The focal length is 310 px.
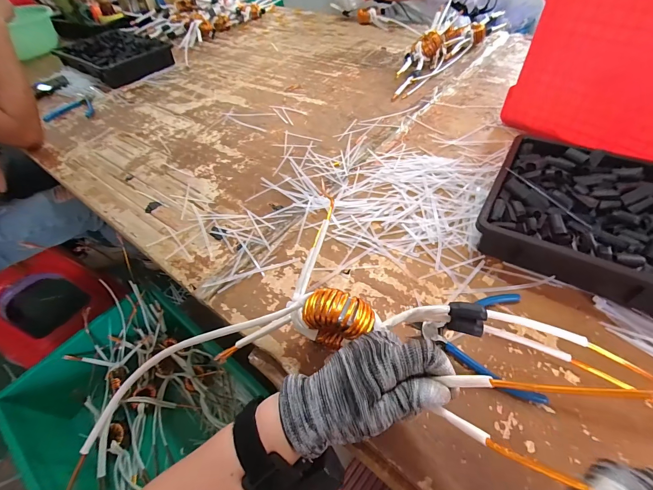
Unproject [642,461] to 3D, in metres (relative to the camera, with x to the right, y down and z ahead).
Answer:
(0.293, 0.201, 0.291)

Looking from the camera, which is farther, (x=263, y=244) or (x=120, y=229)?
(x=120, y=229)

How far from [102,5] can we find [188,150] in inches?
44.71

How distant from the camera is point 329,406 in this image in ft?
0.772

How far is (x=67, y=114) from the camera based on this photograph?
858 mm

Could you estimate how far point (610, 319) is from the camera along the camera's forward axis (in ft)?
1.230

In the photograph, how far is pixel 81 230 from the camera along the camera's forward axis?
2.681 ft

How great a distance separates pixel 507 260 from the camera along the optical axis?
0.435 m

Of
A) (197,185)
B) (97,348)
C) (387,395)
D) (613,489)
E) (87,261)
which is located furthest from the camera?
(87,261)

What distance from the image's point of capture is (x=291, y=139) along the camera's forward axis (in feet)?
2.246

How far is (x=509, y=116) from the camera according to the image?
2.088 feet

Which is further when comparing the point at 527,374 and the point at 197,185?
the point at 197,185

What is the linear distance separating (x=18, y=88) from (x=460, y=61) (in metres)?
1.099

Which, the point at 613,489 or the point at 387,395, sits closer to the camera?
the point at 613,489

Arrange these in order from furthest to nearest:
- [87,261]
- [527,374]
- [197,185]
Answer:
1. [87,261]
2. [197,185]
3. [527,374]

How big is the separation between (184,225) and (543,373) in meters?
0.541

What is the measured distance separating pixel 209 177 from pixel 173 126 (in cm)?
26.8

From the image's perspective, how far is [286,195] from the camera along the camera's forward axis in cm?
55.6

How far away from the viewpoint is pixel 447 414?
229 millimetres

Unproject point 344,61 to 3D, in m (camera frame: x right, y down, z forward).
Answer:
(0.053, -0.557, 0.953)

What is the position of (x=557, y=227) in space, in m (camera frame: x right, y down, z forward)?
(0.298, -0.023, 0.405)

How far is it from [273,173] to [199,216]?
16.0cm

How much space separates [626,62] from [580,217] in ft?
0.850
